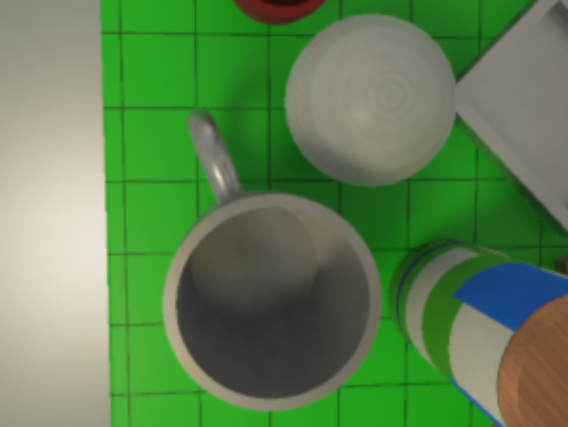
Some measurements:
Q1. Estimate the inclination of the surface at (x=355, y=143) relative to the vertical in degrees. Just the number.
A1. 52

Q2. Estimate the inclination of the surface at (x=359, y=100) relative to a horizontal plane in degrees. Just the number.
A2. 20

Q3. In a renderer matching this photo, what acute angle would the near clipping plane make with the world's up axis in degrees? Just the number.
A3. 82

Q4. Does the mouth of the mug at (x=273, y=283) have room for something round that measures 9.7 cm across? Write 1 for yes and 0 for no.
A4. 0

